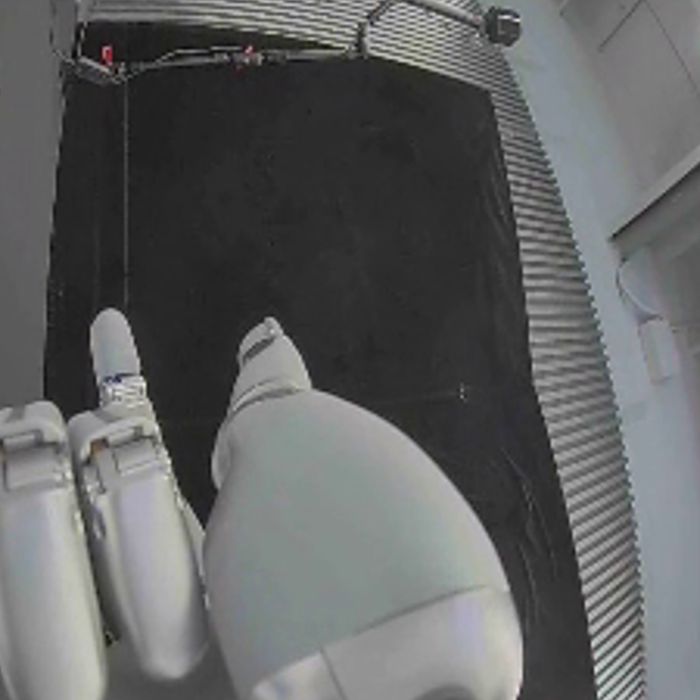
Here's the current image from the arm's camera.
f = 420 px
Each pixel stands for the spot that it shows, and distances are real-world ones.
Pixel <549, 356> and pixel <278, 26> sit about 123.4 centimeters from each other.
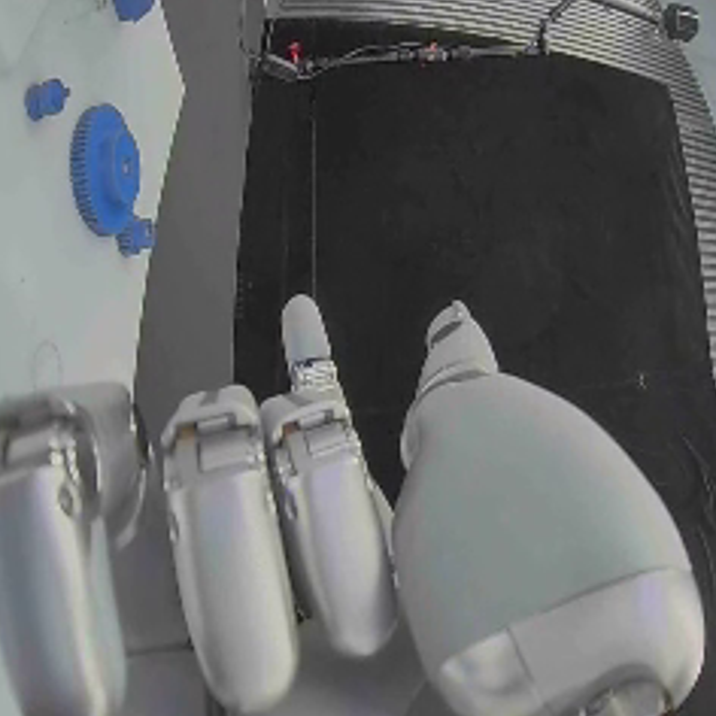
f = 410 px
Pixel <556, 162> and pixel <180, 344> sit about 106.5 centimeters from each other.
